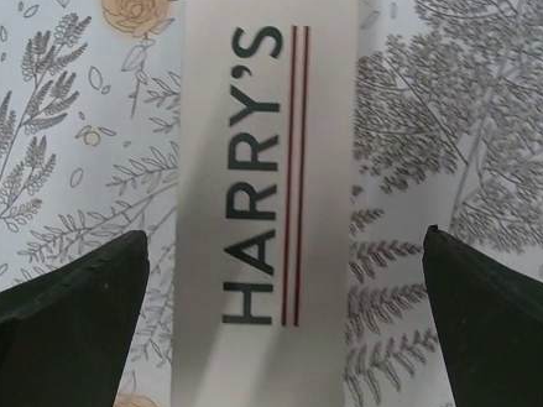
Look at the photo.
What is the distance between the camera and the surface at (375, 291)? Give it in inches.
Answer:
7.5 inches
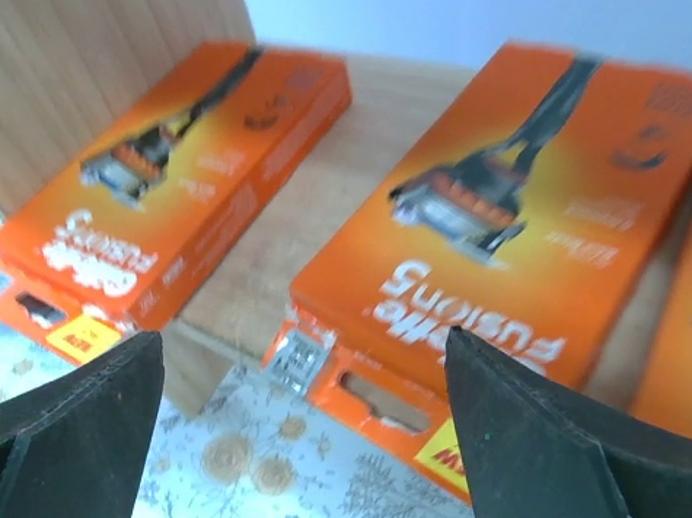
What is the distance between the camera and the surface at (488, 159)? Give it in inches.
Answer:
9.4 inches
